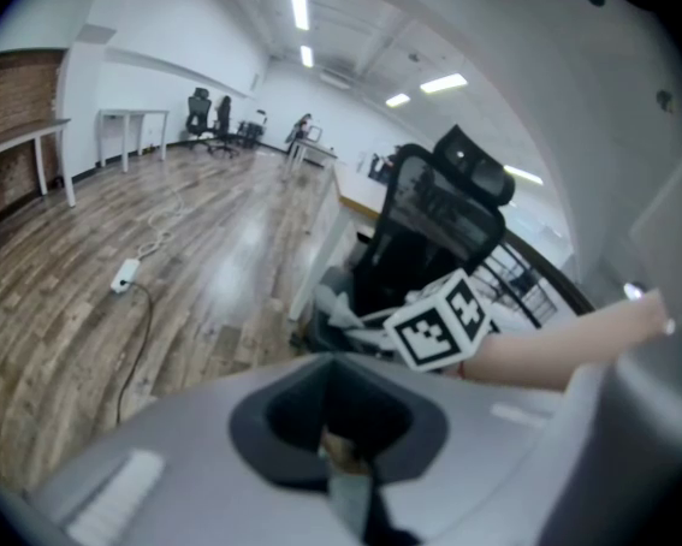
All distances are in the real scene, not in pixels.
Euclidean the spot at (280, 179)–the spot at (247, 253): 7.2 feet
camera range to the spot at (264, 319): 3.0 feet
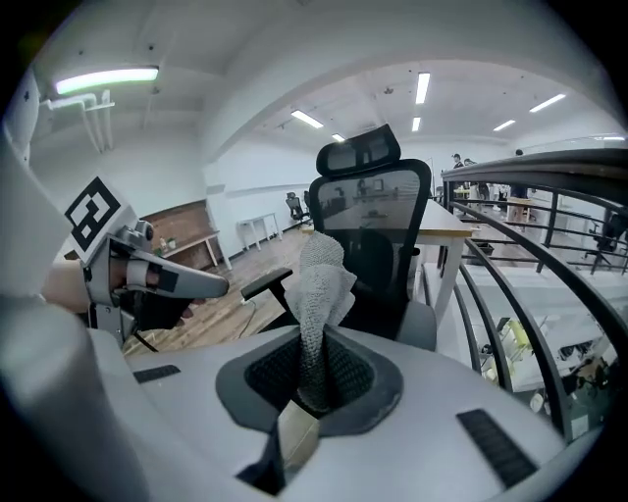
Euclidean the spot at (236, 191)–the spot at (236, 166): 2.0 feet
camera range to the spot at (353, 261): 1.9 feet
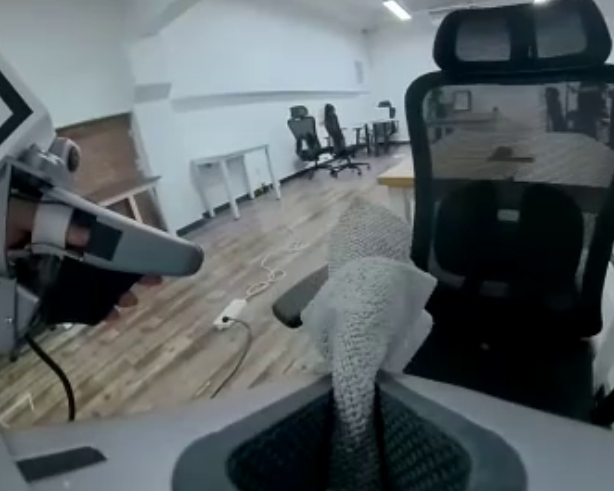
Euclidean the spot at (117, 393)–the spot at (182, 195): 7.6 feet
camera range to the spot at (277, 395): 0.3 feet
